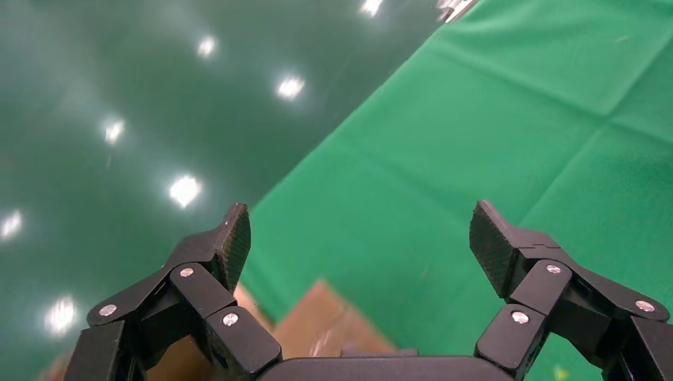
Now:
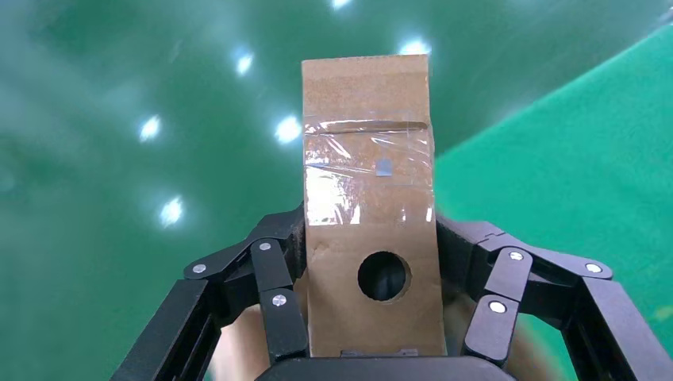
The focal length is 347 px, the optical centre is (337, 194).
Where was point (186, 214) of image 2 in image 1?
out of view
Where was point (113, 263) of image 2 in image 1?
out of view
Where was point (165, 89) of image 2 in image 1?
out of view
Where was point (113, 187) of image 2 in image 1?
out of view
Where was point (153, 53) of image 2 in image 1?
out of view
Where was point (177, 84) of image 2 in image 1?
out of view
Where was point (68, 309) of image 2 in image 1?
out of view
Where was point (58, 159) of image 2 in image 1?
out of view
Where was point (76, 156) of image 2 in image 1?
out of view
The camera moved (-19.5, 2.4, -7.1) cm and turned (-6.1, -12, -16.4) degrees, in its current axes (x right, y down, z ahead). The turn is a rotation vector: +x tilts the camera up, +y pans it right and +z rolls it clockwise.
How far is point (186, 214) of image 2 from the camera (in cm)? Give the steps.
In image 1: out of view, so can't triangulate
Estimated depth ~ 66.0 cm
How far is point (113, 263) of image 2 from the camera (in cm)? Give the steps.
In image 1: out of view, so can't triangulate
Estimated depth ~ 65.5 cm
